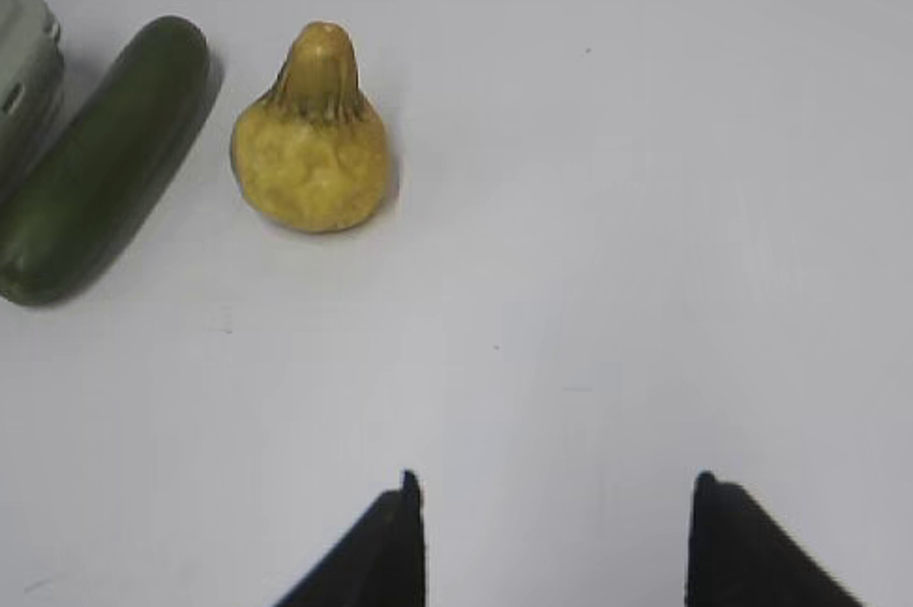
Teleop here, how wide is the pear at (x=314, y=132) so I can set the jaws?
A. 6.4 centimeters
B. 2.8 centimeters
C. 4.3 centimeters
A
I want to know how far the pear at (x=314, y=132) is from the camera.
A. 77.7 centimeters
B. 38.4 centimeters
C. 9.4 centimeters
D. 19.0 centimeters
B
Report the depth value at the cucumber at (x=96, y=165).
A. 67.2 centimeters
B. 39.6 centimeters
B
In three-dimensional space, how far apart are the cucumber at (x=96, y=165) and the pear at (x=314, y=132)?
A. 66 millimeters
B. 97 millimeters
B
